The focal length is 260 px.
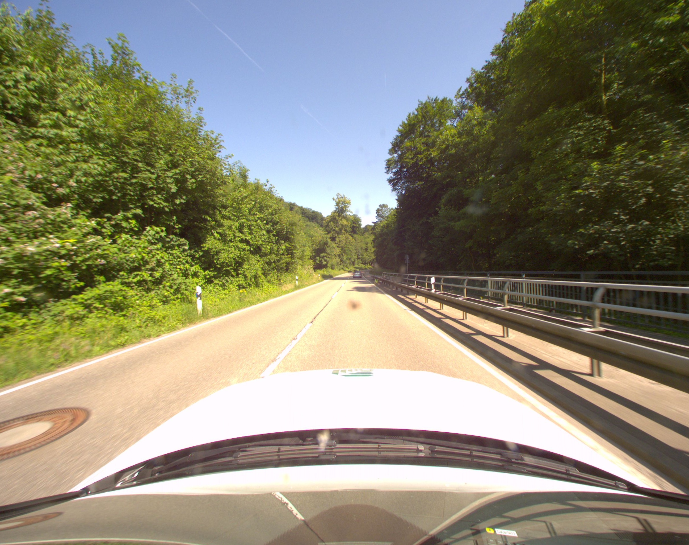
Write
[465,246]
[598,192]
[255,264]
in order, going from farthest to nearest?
[465,246] > [255,264] > [598,192]

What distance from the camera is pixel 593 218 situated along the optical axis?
9.66 metres

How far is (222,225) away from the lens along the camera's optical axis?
1317 centimetres

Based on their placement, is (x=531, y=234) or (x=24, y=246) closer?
(x=24, y=246)

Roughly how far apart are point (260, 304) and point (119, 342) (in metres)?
6.88

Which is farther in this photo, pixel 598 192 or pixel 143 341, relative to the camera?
pixel 598 192

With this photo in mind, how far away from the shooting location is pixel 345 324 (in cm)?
755

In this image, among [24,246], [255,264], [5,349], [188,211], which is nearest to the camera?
[5,349]

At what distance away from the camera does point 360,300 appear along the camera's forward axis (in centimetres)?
1403

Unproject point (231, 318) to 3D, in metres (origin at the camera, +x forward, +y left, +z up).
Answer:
(8.76, 4.02, -1.61)

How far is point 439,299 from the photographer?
8.42 m

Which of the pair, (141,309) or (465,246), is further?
(465,246)

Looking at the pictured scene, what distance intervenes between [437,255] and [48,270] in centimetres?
3477

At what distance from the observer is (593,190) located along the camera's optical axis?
884 cm

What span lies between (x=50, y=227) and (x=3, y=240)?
1.03m

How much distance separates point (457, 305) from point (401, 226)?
4044 cm

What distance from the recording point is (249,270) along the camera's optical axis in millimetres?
15718

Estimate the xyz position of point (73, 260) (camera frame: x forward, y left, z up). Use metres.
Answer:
(6.30, 6.73, 0.24)

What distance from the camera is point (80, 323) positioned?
5.83 m

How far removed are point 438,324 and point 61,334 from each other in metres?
8.53

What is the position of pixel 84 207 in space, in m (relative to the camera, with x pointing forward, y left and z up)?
(7.68, 7.88, 1.87)

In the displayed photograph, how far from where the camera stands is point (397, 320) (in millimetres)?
7928

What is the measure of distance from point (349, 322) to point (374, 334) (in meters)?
1.62
